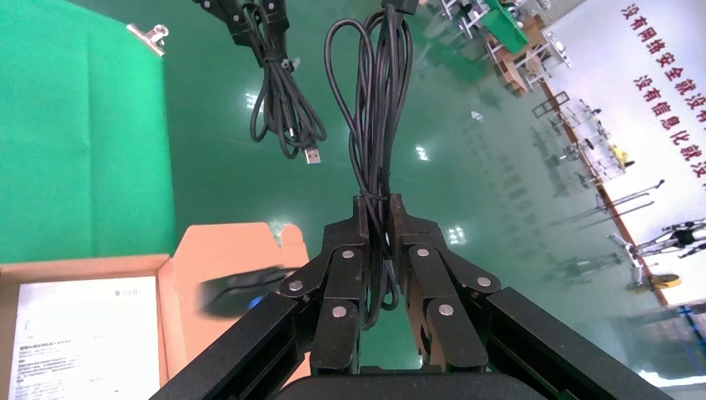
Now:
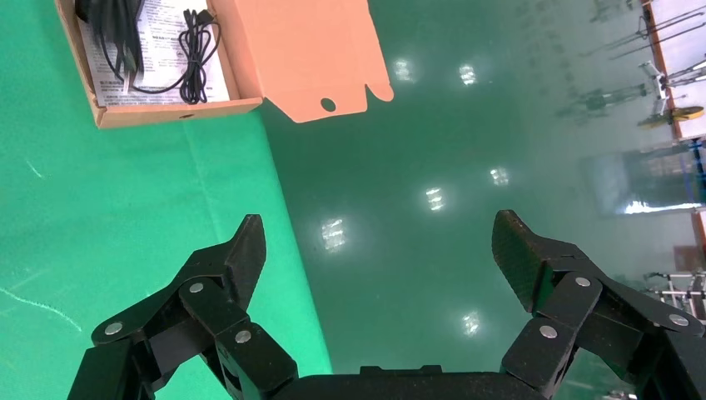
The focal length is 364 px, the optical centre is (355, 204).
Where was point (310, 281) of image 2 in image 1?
out of view
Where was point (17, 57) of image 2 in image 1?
out of view
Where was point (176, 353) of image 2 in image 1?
on the gripper
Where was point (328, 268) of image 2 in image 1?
out of view
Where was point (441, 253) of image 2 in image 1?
out of view
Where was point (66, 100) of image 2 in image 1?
out of view
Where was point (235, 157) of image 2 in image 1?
out of view
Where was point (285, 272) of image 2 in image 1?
out of view
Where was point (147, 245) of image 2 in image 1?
out of view
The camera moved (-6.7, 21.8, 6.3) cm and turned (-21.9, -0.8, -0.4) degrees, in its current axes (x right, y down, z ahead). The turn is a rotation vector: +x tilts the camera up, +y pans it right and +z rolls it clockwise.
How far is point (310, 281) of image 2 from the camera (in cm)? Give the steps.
Same point in image 1: out of view, so can't triangulate
Estimated depth ≈ 52.4 cm
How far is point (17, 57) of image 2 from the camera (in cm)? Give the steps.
Same point in image 1: out of view, so can't triangulate
Estimated depth ≈ 35.1 cm
